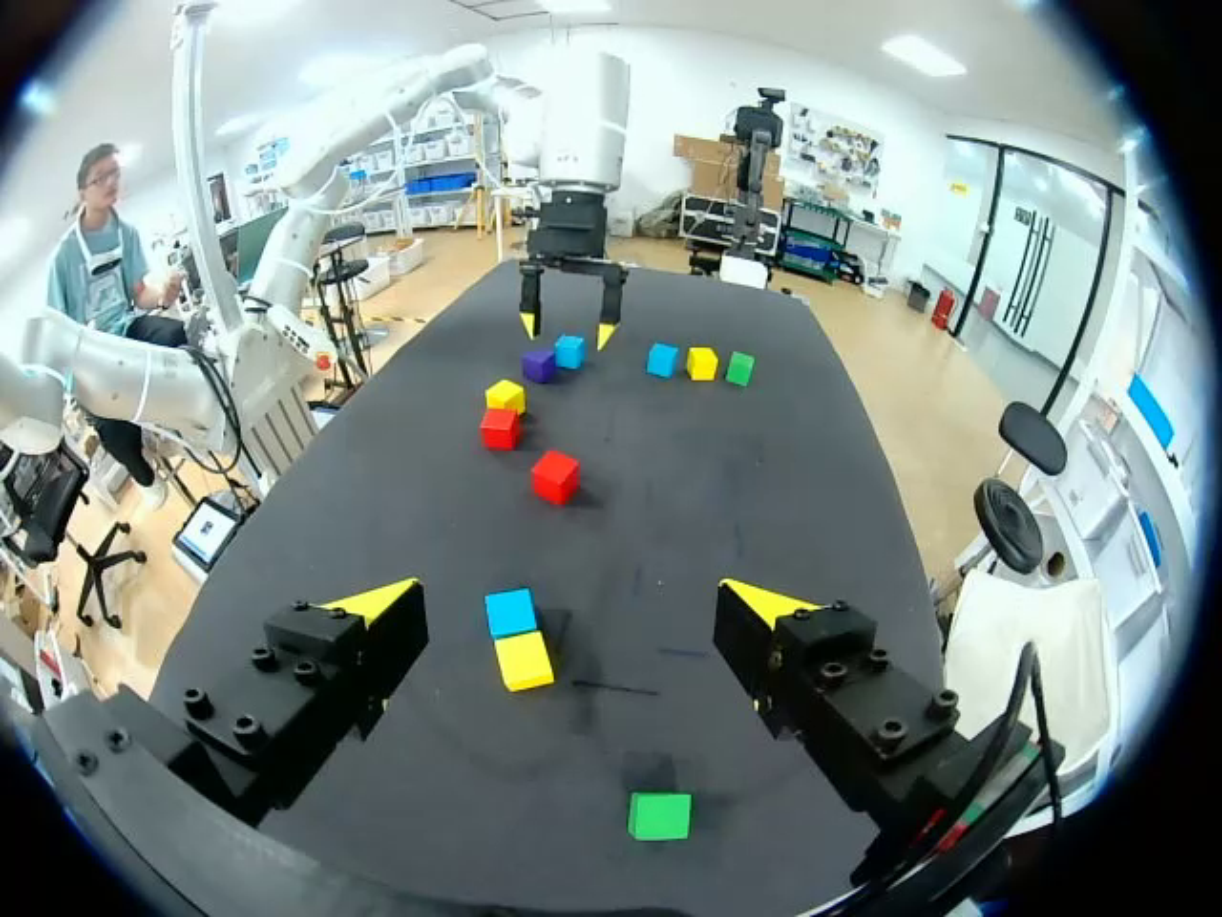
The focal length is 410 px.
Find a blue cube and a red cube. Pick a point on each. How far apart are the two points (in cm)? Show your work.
Blue cube: pixel (510, 610), depth ≈ 24.4 cm
Red cube: pixel (558, 472), depth ≈ 33.6 cm
Difference in the image plane ≈ 8.8 cm
Depth difference = 33.6 - 24.4 = 9.2 cm
Total distance = √(difference in the image plane² + depth difference²) = √(8.8² + 9.2²) = 12.7 cm
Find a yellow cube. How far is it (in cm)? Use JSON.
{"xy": [524, 660], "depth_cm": 22.0}
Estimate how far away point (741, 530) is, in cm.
33.0
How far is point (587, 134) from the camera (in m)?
0.339
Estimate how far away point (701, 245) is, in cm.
328.6
